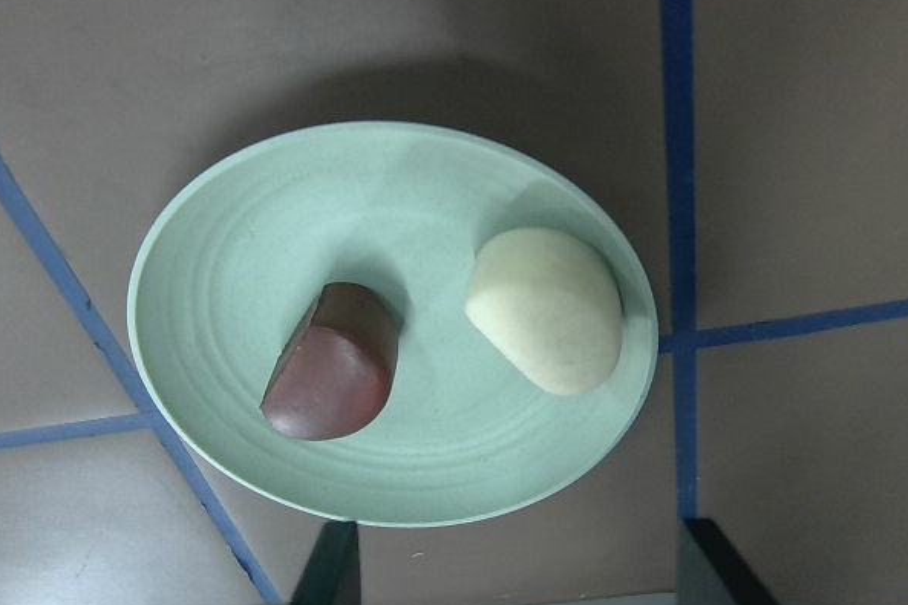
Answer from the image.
What left/right and up/down correction puts the pale green plate near (389, 207) dead ahead of the jaws?
[A] 1 inch right / 3 inches down [B] 1 inch right / 3 inches up [C] 1 inch left / 3 inches up [D] 1 inch left / 3 inches down
Answer: [C]
Along the gripper's pointing direction, how far is the fingertip plane from the pale green plate near (389, 207)?
[A] 27 inches [B] 4 inches [C] 14 inches [D] 8 inches
Answer: [B]
